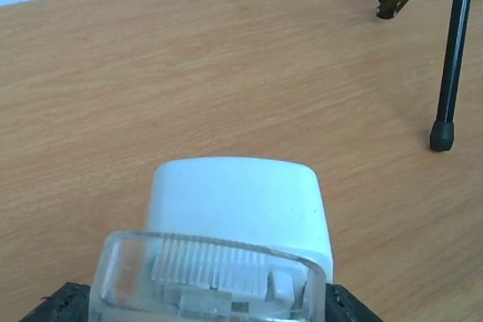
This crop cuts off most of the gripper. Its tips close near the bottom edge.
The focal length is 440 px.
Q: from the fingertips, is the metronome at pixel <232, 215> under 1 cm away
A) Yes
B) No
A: B)
